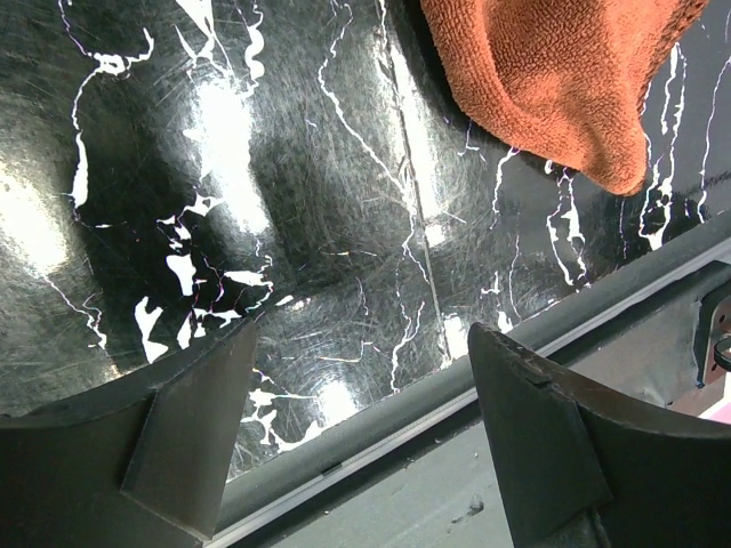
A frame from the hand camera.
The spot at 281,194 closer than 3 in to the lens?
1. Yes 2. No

2

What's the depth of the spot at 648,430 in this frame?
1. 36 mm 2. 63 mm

2

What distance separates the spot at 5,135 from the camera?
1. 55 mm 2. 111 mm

2

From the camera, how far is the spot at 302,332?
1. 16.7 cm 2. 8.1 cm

1

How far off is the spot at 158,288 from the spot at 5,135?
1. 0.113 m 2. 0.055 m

2

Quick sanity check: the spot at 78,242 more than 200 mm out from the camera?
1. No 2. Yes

1

